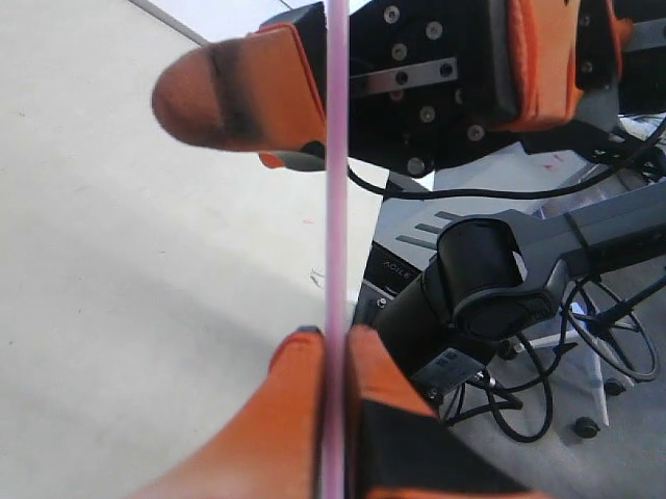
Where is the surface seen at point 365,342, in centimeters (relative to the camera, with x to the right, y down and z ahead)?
(0.7, 2.4, 10.5)

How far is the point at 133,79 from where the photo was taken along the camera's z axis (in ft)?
2.061

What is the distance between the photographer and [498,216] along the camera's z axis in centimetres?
46.6

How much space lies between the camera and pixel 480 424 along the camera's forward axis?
2184 mm

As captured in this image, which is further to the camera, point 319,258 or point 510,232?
point 319,258

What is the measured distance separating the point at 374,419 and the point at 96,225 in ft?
1.442

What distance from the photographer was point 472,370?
1.669 feet

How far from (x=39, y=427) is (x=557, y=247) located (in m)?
0.401

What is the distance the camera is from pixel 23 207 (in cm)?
43.2

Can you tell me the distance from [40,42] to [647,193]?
2.092 feet

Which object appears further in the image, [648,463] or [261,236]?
[648,463]

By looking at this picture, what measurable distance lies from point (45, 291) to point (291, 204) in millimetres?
304

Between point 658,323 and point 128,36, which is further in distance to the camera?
point 658,323

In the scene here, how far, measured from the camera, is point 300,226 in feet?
2.016

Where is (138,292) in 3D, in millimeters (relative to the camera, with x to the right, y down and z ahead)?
(-163, 56, 436)

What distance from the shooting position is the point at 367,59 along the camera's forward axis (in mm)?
204

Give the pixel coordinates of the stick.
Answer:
(335, 186)

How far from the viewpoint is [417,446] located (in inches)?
2.78
